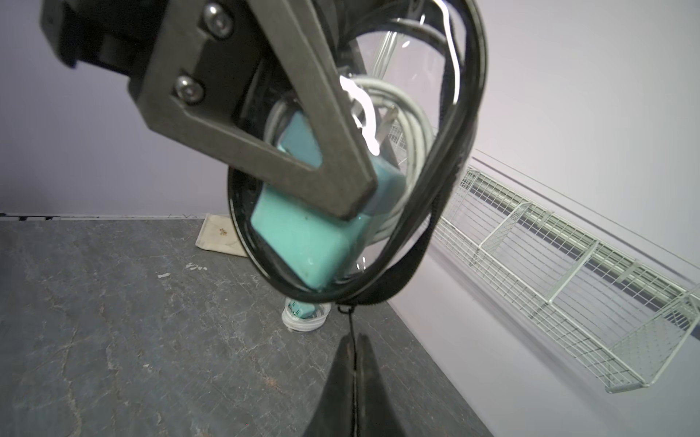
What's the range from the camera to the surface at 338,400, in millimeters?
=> Its depth is about 66 mm.
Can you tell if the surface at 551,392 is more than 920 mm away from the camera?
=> no
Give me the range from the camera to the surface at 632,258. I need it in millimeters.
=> Depth: 365 mm.
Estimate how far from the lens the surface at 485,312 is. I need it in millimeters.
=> Its depth is about 525 mm.
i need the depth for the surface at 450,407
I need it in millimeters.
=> About 503 mm.
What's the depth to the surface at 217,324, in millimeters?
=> Roughly 427 mm.
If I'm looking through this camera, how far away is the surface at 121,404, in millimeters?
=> About 300 mm from the camera.
